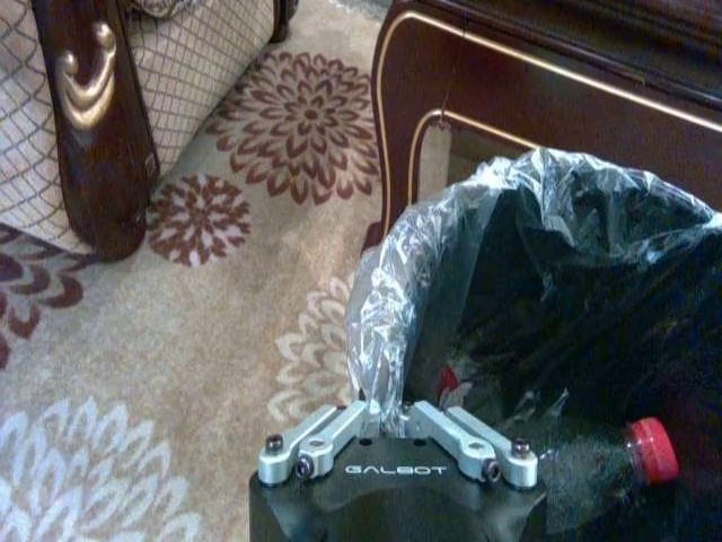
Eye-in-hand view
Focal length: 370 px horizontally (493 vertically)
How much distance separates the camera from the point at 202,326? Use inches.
26 inches
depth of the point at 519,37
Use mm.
496 millimetres
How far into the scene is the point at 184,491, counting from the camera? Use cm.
53 centimetres
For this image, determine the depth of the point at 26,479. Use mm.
502 millimetres
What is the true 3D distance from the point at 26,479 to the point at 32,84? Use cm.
40 centimetres
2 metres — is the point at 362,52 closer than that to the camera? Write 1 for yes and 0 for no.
1
